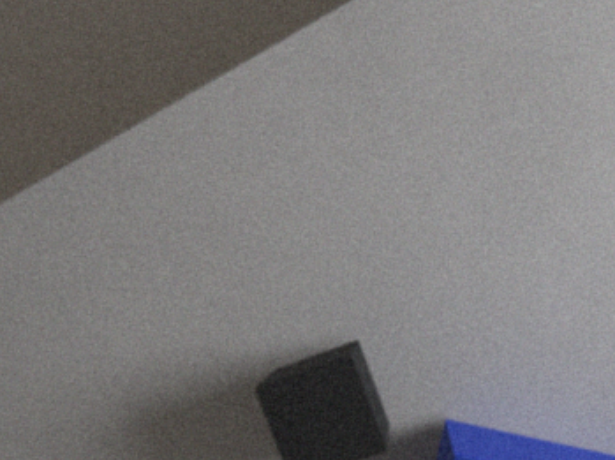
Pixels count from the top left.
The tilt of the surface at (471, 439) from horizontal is 90°.
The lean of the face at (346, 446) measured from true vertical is 90°.
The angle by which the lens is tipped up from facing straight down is 9°.
